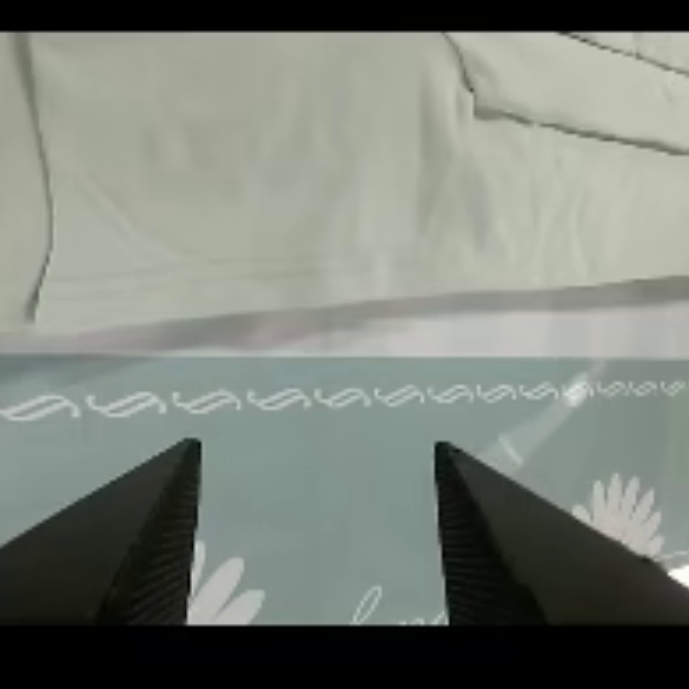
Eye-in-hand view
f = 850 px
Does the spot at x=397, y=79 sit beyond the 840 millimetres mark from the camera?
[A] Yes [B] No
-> [B] No
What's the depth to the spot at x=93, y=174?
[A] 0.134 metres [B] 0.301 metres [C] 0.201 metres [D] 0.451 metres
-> [B] 0.301 metres
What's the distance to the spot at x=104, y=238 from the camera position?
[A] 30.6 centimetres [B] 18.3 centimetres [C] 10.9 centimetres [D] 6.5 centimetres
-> [A] 30.6 centimetres
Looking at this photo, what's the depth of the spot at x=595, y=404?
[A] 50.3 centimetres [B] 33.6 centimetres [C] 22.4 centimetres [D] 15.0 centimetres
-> [A] 50.3 centimetres
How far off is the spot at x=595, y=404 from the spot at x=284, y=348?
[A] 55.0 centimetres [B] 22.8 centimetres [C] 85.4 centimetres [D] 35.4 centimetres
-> [B] 22.8 centimetres
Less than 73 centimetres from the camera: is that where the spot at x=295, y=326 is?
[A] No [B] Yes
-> [B] Yes
